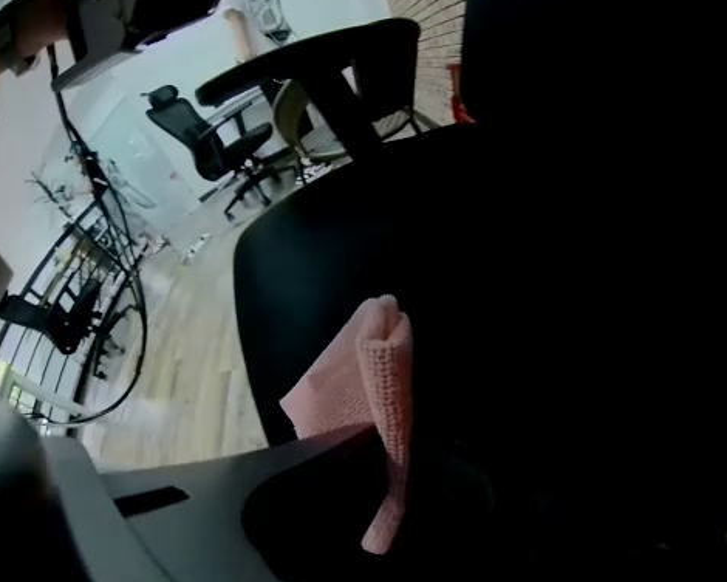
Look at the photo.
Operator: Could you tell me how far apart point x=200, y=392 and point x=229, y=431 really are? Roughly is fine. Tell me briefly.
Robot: Estimated: 26 centimeters.
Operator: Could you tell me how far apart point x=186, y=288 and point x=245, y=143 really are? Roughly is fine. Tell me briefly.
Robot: Estimated: 109 centimeters.
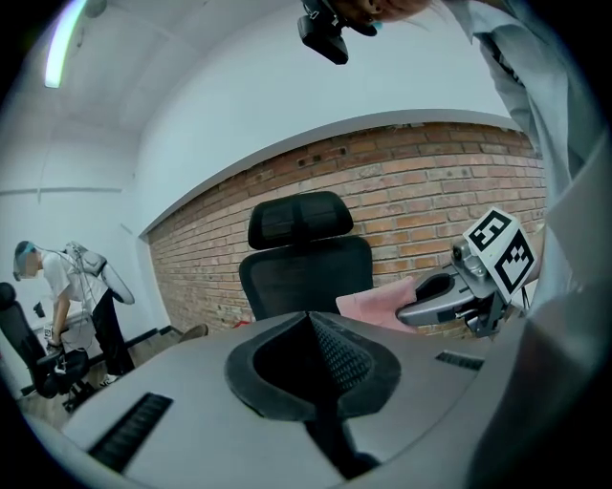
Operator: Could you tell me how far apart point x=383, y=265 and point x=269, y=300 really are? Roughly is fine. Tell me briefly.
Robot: Estimated: 50 centimeters.
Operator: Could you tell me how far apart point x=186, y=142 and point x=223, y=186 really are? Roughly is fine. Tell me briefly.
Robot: Estimated: 52 centimeters.
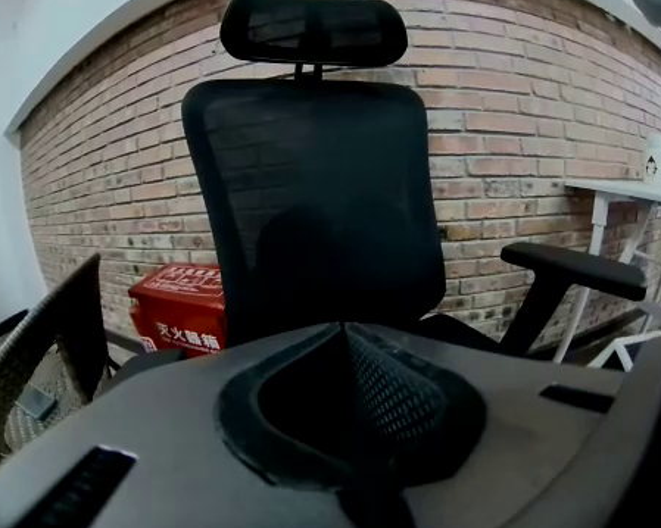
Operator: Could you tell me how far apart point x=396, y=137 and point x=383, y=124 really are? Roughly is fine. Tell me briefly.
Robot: Estimated: 4 centimeters.
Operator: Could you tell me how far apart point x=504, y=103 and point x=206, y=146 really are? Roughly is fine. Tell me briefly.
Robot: Estimated: 76 centimeters.
